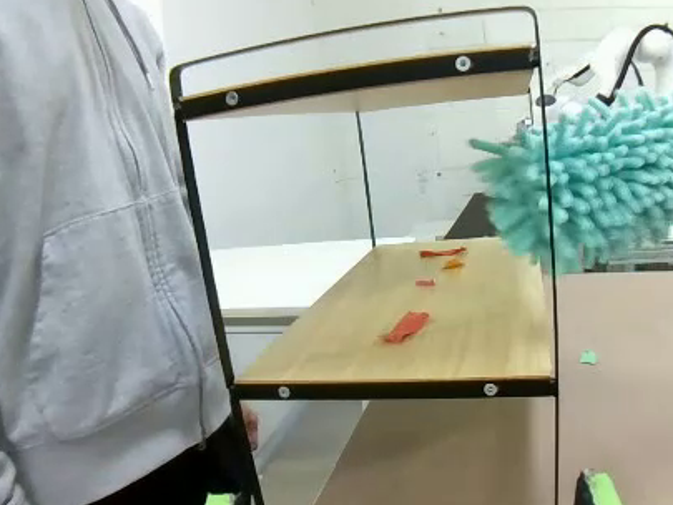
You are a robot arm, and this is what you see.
How far back from the lens is the surface at column 374, row 499? No need to be exact. Answer: Around 19 inches.
Distance of the surface at column 223, row 210 from camera < 40 inches? Return a boolean. Answer: False
What's the depth of the surface at column 587, row 338 in this frame? No need to be exact. Answer: Around 30 inches.
Is the surface at column 157, row 344 in front of the surface at column 255, row 185, as seen from the camera? Return a boolean. Answer: True
The surface at column 253, row 175 further away than the surface at column 128, row 145? Return a boolean. Answer: True
What's the distance between the surface at column 157, row 344 and the surface at column 223, row 210? No need to be exact. Answer: Around 68 inches.
